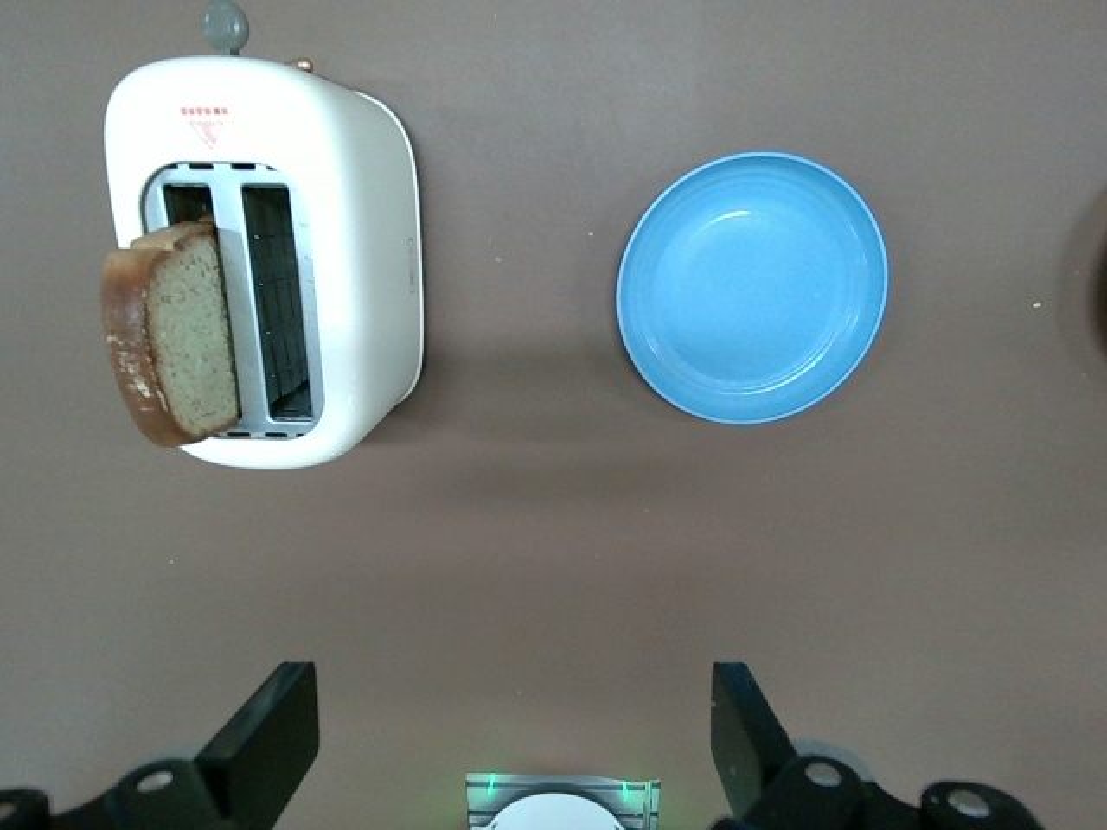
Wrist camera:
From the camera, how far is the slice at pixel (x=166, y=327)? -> 31.2 cm
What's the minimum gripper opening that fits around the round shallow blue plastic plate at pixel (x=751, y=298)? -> 19.6 cm
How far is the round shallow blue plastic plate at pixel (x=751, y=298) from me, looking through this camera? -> 51.0 cm
